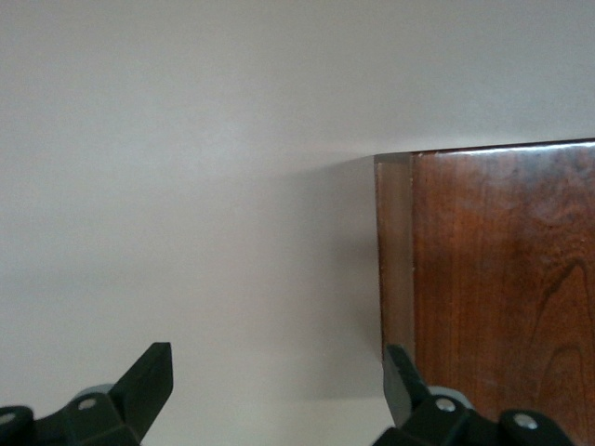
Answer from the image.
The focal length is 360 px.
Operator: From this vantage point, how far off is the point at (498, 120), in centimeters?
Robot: Approx. 52.8 cm
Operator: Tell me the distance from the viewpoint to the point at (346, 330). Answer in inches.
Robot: Approx. 23.5 in
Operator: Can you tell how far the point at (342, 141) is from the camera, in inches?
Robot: Approx. 21.4 in
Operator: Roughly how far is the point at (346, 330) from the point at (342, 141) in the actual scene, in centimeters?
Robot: Approx. 30.5 cm
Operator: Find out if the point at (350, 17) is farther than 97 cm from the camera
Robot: No
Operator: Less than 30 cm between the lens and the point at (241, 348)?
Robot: No
